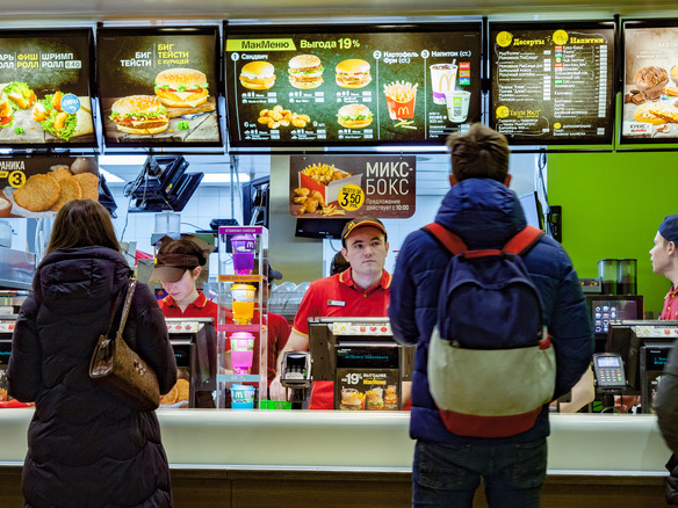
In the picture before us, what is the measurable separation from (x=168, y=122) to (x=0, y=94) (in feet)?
3.44

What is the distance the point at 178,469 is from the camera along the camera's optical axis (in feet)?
9.27

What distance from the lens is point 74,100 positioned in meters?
4.61

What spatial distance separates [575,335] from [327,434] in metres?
1.09

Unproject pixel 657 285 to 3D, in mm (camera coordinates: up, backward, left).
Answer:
(-268, -6659, -2670)

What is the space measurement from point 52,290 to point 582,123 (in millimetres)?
3323

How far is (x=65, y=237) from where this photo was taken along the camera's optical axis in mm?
2350

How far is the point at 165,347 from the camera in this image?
2371 millimetres

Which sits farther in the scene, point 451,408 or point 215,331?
point 215,331

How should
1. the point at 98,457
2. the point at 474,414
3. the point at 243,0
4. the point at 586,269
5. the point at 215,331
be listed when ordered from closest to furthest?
1. the point at 474,414
2. the point at 98,457
3. the point at 215,331
4. the point at 243,0
5. the point at 586,269

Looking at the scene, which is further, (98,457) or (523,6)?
(523,6)

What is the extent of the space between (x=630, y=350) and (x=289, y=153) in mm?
2345

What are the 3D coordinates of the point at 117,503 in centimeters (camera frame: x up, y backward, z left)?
(-74, -228, 65)

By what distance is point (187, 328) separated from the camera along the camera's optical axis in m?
3.15

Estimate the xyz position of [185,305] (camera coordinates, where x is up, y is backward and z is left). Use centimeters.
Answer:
(-32, -488, 97)

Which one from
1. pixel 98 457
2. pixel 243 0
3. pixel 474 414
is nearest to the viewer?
pixel 474 414

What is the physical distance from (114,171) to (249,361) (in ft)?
30.2

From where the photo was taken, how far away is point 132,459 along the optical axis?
7.52 feet

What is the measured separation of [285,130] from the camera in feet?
15.0

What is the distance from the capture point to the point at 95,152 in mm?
4775

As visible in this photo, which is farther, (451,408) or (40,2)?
(40,2)

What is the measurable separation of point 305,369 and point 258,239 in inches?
23.5

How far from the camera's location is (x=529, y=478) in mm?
1995
